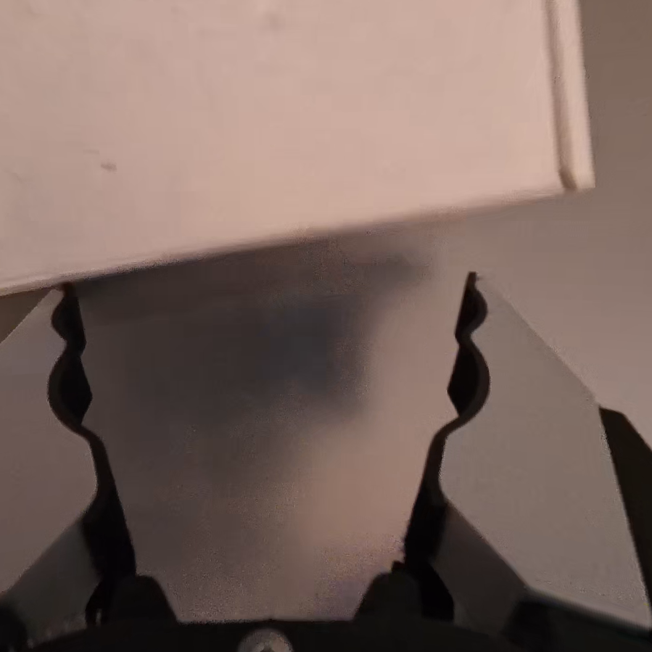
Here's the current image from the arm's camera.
Where along the depth axis is pixel x=111, y=388, counting from the camera?
14.9 centimeters
Depth to pixel x=111, y=119, please.
8.9 centimeters
What distance is pixel x=31, y=368 from the camera at?
9.0 centimeters
What's the range from the camera to pixel x=374, y=433?
17.0 centimeters
